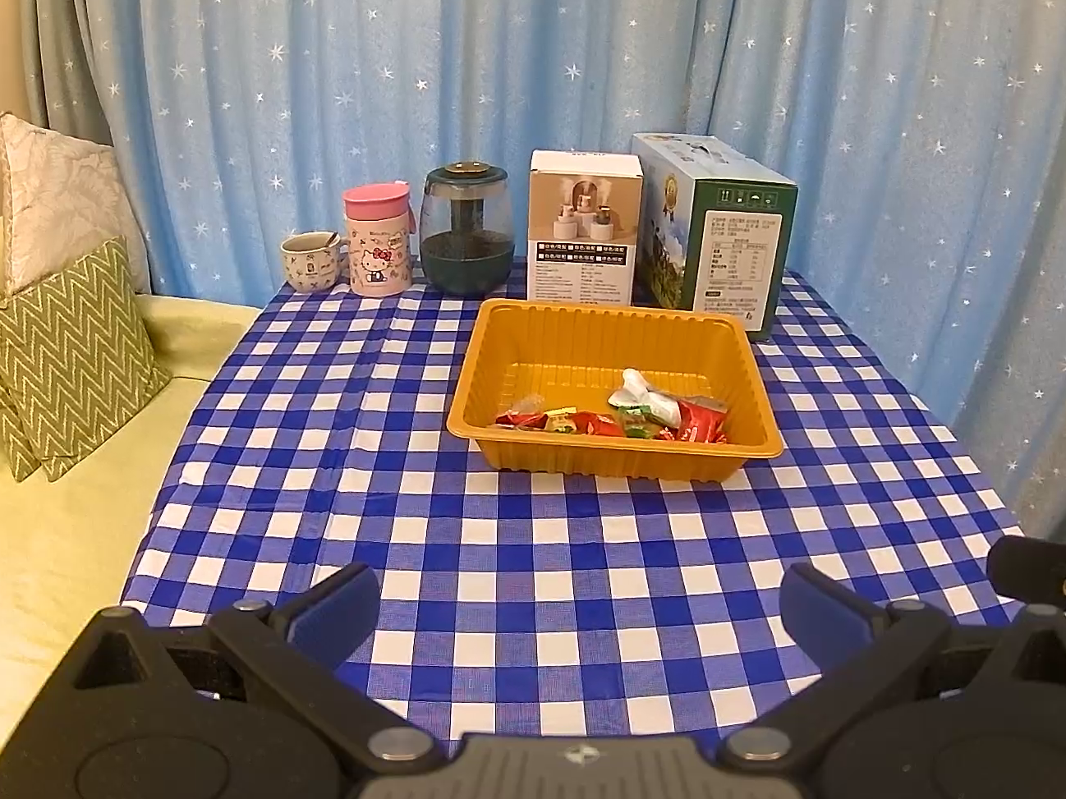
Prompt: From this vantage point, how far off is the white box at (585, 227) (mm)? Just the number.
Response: 705

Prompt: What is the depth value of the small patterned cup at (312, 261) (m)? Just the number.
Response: 0.742

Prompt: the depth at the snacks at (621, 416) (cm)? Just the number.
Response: 57.6

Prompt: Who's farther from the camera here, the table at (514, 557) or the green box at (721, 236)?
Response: green box

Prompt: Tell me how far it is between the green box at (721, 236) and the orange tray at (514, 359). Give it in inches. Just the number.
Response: 10.3

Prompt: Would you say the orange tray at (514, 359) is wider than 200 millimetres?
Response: yes

